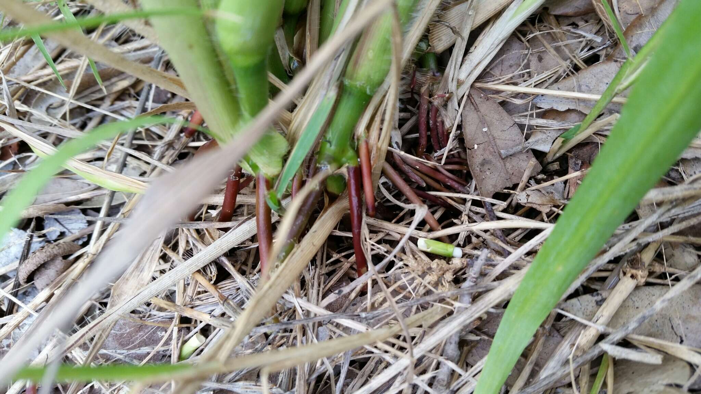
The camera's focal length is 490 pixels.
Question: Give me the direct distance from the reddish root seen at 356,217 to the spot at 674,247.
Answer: Roughly 5.5 inches.

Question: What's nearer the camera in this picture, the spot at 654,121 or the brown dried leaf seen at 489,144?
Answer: The spot at 654,121.

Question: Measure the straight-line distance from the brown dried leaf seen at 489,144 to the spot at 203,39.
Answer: Roughly 5.8 inches.

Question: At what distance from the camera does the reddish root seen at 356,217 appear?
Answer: Roughly 8.6 inches.

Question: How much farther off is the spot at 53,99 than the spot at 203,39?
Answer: Roughly 6.5 inches.

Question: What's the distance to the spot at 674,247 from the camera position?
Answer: Roughly 8.5 inches.

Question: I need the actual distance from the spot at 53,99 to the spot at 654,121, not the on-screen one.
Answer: Roughly 13.8 inches.

